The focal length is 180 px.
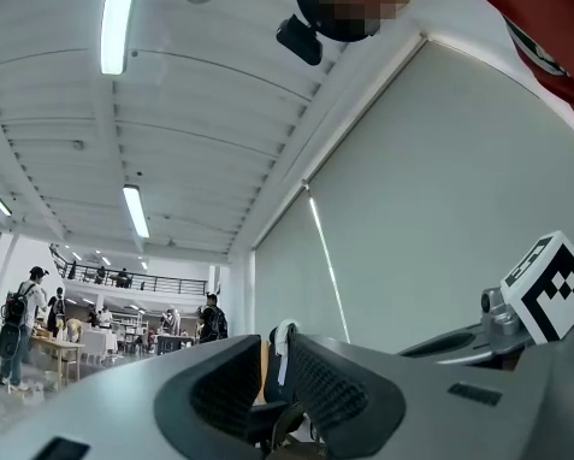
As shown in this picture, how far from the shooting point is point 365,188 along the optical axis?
69.60 inches

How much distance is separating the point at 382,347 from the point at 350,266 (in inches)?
29.80

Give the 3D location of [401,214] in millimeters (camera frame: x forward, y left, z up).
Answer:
(1341, -915, 133)

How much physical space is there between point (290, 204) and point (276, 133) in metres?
1.17

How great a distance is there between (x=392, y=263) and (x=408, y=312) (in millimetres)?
388

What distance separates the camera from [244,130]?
2111mm

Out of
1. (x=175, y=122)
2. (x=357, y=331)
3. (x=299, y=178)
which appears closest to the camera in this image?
(x=357, y=331)

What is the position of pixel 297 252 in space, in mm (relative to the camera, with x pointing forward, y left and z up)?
(2609, -158, -321)

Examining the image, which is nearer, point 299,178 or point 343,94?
point 343,94

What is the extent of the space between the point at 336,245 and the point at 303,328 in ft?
3.44

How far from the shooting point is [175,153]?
7.374 ft

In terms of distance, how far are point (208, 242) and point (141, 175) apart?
2218 millimetres

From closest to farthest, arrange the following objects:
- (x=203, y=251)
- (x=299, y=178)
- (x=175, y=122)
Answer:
(x=175, y=122), (x=299, y=178), (x=203, y=251)

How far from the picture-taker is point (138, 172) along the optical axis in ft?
7.85

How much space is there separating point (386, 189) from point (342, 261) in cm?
80.1

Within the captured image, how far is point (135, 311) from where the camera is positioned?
3.57 metres

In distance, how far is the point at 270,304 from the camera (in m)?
2.81

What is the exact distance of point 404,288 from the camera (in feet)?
3.73

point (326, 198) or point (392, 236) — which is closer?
point (392, 236)

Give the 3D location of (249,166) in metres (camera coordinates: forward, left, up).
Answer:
(2.571, 0.536, 0.930)

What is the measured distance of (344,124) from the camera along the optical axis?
2.01 metres

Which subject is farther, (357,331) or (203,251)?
(203,251)

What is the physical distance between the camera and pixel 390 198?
1474 mm
